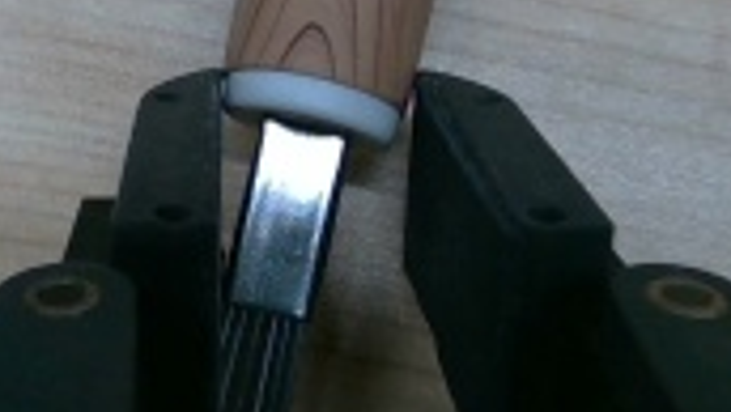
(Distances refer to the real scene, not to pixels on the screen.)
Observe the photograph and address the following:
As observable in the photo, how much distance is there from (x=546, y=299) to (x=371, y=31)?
2.9cm

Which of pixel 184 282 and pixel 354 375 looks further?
pixel 354 375

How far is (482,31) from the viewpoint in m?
0.12

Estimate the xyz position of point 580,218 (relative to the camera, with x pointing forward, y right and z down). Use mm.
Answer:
(74, 16, 1)

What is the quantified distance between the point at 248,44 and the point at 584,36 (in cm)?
5.0

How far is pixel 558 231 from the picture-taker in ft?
0.24

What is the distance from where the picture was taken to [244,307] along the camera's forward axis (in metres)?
0.09

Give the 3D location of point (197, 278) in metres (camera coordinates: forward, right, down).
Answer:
(0.072, -0.013, 0.006)

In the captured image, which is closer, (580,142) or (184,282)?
(184,282)

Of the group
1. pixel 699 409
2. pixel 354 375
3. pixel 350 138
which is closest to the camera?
pixel 699 409

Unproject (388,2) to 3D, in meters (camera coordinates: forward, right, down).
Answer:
(0.087, 0.002, -0.019)

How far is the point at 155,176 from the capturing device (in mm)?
76

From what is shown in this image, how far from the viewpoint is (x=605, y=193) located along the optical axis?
0.385ft

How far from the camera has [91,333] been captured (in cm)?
6.4

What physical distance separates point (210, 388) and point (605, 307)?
31 mm

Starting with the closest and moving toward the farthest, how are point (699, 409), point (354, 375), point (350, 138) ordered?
point (699, 409) < point (350, 138) < point (354, 375)

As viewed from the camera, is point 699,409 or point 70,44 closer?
point 699,409

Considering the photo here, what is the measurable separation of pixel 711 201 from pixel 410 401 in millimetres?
43

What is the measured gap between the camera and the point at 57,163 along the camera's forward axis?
114mm

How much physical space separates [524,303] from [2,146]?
0.07 metres

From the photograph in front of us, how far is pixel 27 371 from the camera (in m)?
0.06

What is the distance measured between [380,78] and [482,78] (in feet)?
0.11

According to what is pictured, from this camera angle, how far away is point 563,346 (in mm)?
77
